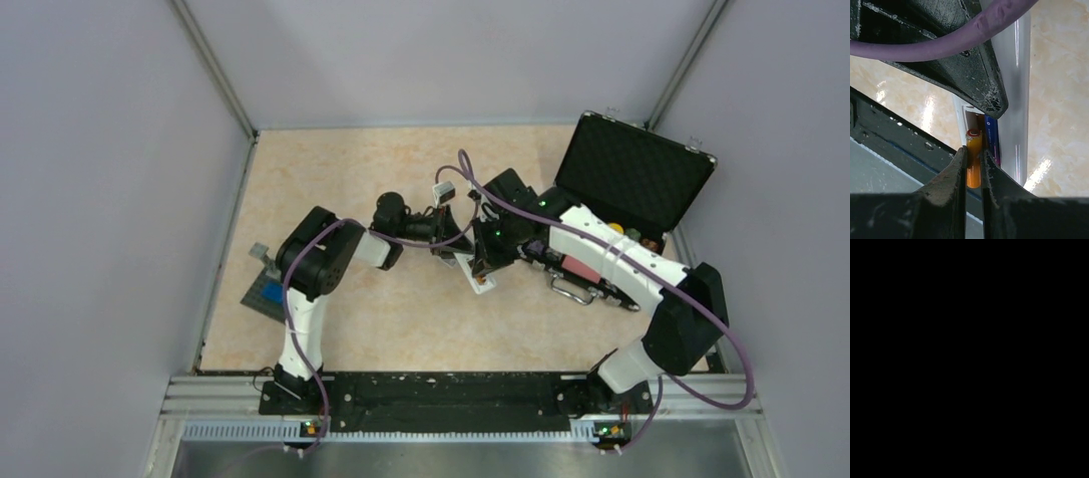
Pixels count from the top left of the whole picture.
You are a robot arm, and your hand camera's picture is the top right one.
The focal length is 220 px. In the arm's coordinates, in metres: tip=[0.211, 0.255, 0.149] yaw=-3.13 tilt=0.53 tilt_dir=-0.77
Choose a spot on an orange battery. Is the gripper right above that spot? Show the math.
Orange battery: pixel (973, 165)
Going straight down, the gripper lands at: (975, 150)
Gap right in the image ≈ 0.003 m
Gap up in the image ≈ -0.001 m
Image right, in the arm's axes = (cos(yaw), sin(yaw)) = (cos(-3.13), sin(-3.13)) = (-1.000, -0.012)
Image up, in the arm's axes = (-sin(yaw), cos(yaw)) = (0.012, -1.000)
Move = gap right × image right + gap up × image up = 0.003 × (-1.000, -0.012) + (-0.001) × (0.012, -1.000) = (-0.003, 0.001) m
New position = tip + move = (0.211, 0.255) + (-0.003, 0.001) = (0.208, 0.256) m
Length of the move = √((-0.003)² + 0.001²) = 0.003 m
Lined up (within 0.02 m)? 0.003 < 0.02, so yes
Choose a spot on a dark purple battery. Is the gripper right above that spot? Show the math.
Dark purple battery: pixel (992, 140)
Going straight down, the gripper lands at: (975, 150)
Gap right in the image ≈ 0.012 m
Gap up in the image ≈ 0.015 m
Image right, in the arm's axes = (cos(yaw), sin(yaw)) = (cos(-3.13), sin(-3.13)) = (-1.000, -0.012)
Image up, in the arm's axes = (-sin(yaw), cos(yaw)) = (0.012, -1.000)
Move = gap right × image right + gap up × image up = 0.012 × (-1.000, -0.012) + 0.015 × (0.012, -1.000) = (-0.012, -0.015) m
New position = tip + move = (0.211, 0.255) + (-0.012, -0.015) = (0.199, 0.240) m
Length of the move = √((-0.012)² + (-0.015)²) = 0.019 m
Lined up (within 0.02 m)? 0.019 < 0.02, so yes
